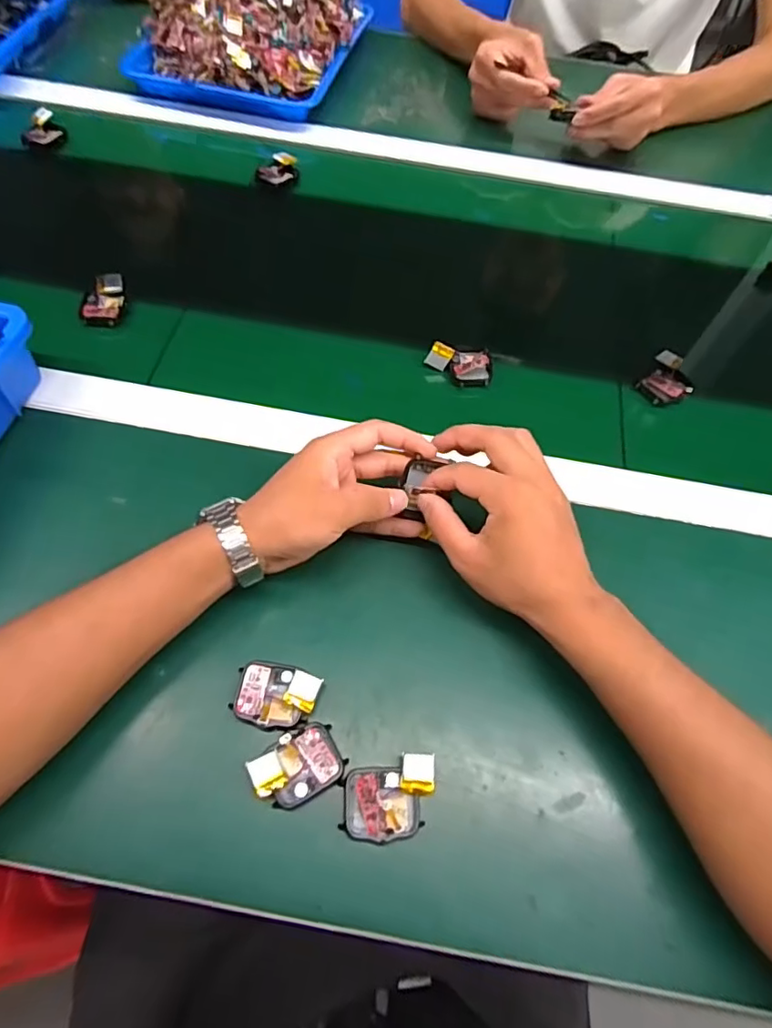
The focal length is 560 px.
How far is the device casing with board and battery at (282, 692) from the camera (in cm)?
34.9
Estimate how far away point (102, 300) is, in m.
0.503
